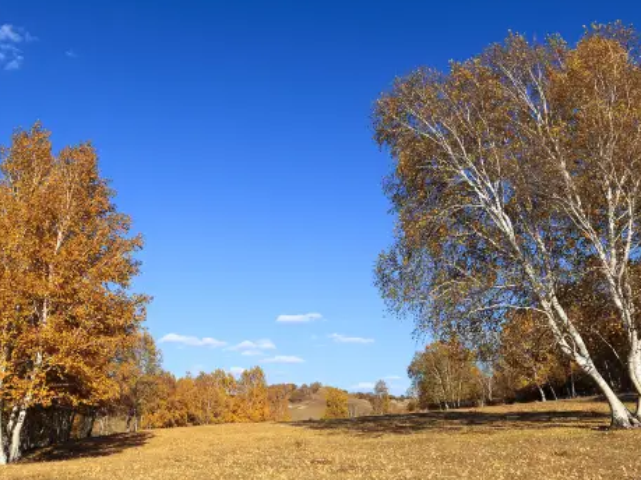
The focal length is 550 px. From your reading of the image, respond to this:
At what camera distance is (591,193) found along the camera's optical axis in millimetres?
27507

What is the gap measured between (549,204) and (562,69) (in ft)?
24.3

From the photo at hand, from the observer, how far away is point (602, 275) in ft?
89.6

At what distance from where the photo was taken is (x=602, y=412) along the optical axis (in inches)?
1406

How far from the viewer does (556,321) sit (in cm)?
2634

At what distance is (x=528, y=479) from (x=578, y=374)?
75056 mm

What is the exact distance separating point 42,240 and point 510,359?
2206 cm

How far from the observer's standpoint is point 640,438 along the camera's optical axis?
72.1 feet

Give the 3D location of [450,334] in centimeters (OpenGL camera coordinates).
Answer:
(569, -405, -2599)

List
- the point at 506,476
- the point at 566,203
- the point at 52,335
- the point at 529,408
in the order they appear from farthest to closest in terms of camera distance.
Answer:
1. the point at 529,408
2. the point at 566,203
3. the point at 52,335
4. the point at 506,476

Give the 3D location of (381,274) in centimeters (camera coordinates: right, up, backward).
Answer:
(276, -144, -2646)

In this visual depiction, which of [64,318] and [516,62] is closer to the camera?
[64,318]

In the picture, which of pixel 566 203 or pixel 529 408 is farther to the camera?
pixel 529 408

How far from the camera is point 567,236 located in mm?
28371

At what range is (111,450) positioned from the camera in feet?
106

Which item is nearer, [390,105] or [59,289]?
[59,289]

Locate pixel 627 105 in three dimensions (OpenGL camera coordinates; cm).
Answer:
(1384, 628, -2589)

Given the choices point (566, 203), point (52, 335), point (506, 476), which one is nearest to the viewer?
point (506, 476)

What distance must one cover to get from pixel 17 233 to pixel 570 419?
98.0 feet

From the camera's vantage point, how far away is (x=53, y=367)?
23780 mm

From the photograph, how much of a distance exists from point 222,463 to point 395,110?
18.3 meters

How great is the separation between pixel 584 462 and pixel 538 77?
18.3 metres

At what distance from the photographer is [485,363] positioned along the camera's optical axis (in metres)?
27.9
